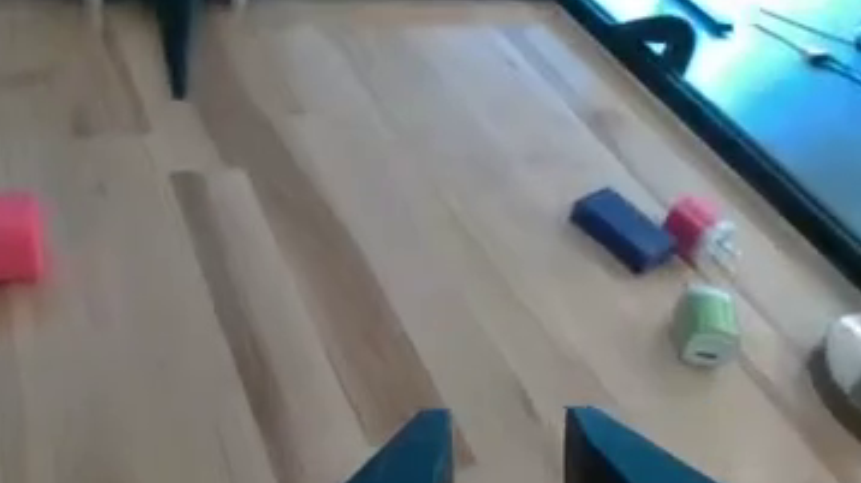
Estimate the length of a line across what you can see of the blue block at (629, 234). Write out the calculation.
True size ~ 6.5 cm
Edges: (583, 197), (663, 262)
Size in the image = sqrt((663 - 583)**2 + (262 - 197)**2) = 103 px
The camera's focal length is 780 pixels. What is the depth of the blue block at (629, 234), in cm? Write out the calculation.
Depth = focal length * true size / size in the image = 780 * 6.5 / 103 = 49.2 cm
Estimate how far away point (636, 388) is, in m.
0.411
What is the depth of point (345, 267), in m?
0.424
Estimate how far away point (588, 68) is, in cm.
66.8
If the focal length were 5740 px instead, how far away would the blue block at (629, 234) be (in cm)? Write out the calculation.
Depth = focal length * true size / size in the image = 5740 * 6.5 / 103 = 362.2 cm
